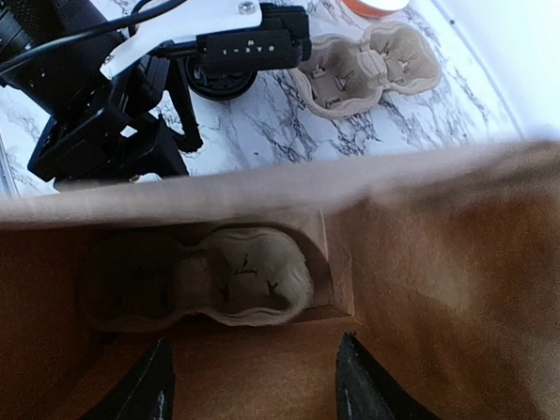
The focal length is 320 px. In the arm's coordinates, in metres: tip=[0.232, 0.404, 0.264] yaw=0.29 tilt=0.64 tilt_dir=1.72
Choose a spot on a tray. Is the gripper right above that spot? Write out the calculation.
Tray: at (231, 284)
Going straight down, the gripper lands at: (231, 288)
Offset right in the picture ≈ 0.001 m
Offset up in the picture ≈ 0.004 m
Picture right, in the arm's axes = (cos(yaw), sin(yaw)) = (cos(0.29), sin(0.29)) = (0.958, 0.286)
Picture up, in the arm's axes = (-sin(yaw), cos(yaw)) = (-0.286, 0.958)
Move = offset right × picture right + offset up × picture up = 0.001 × (0.958, 0.286) + 0.004 × (-0.286, 0.958) = (0.000, 0.004) m
New position = tip + move = (0.232, 0.404) + (0.000, 0.004) = (0.232, 0.408) m
Distance to move = √(0.000² + 0.004²) = 0.004 m
Lined up (within 0.02 m)? 0.004 < 0.02, so yes
